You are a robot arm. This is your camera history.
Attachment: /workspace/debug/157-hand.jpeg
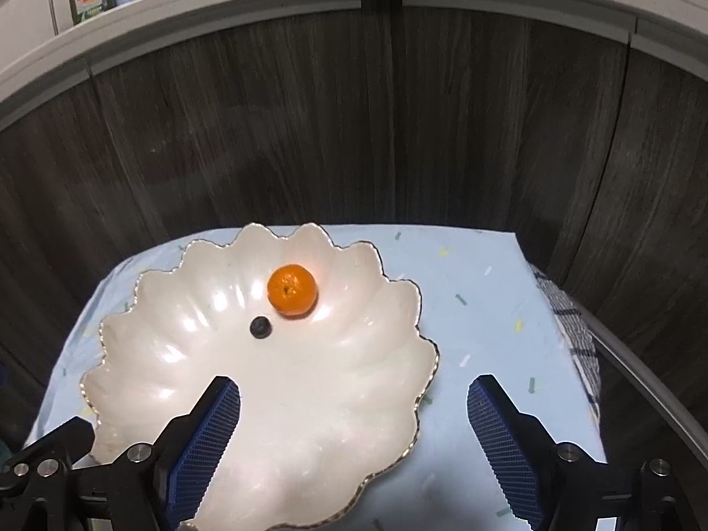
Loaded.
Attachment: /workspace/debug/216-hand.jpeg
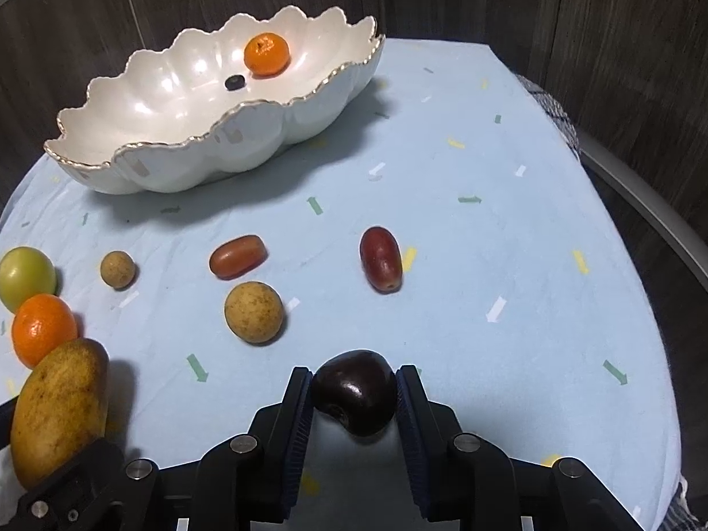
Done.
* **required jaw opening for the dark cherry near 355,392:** 2.9 centimetres.
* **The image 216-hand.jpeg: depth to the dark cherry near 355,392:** 10.6 centimetres.
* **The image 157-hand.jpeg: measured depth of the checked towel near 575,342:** 29.3 centimetres.
